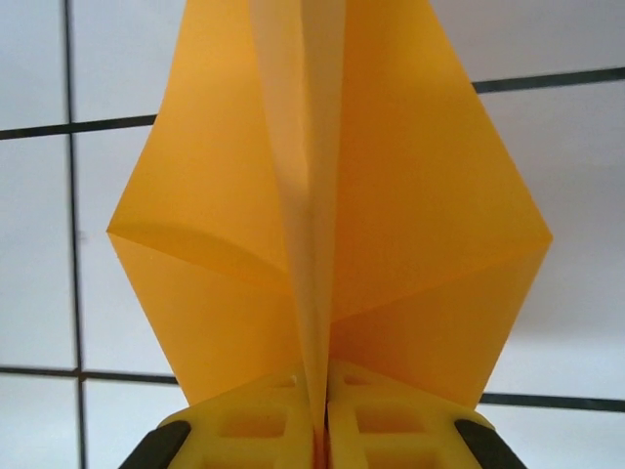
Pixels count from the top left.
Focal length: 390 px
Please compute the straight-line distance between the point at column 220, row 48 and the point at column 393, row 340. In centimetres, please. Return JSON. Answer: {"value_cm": 7.8}
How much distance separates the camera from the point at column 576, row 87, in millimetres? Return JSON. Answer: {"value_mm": 116}
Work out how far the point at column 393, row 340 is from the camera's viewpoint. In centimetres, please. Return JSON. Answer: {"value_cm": 8.4}
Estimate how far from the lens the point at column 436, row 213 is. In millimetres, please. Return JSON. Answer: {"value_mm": 83}
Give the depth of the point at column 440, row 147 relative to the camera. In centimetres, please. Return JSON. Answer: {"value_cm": 8.4}
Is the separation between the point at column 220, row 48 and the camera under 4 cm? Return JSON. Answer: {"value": false}
